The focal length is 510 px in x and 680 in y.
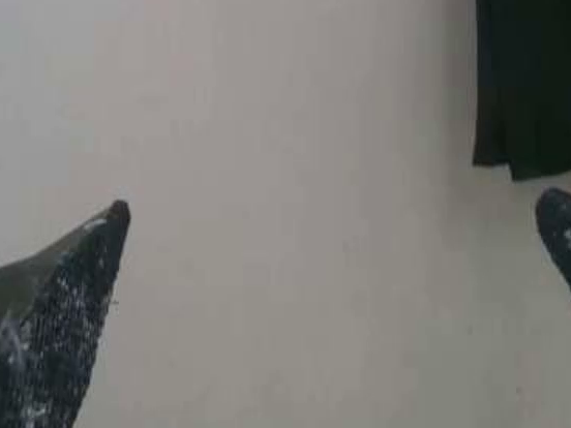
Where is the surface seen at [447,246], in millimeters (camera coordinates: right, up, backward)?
(172, -26, -537)

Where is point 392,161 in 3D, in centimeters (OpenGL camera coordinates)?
(10.6, 3.9, -49.5)

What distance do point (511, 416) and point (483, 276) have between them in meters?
0.148

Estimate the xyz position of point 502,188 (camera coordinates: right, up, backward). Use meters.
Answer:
(0.223, 0.020, -0.515)

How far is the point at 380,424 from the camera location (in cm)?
62.1

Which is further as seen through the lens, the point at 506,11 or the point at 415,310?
the point at 415,310

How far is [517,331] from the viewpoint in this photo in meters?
0.569

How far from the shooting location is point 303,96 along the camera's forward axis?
18.76 inches

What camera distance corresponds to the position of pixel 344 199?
19.97 inches

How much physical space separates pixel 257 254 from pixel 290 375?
123 mm

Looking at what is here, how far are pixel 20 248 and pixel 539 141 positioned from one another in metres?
0.511

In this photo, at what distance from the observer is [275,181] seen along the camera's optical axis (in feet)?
1.651

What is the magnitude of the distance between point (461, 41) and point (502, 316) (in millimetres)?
244

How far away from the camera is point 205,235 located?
1.726 ft

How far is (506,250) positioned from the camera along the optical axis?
53.8cm

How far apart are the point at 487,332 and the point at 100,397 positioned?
0.452 m

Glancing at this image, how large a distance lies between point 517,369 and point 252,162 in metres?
0.354

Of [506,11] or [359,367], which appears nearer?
[506,11]

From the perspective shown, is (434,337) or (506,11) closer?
(506,11)

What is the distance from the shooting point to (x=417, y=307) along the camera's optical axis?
0.563m

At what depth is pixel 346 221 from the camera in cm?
51.7
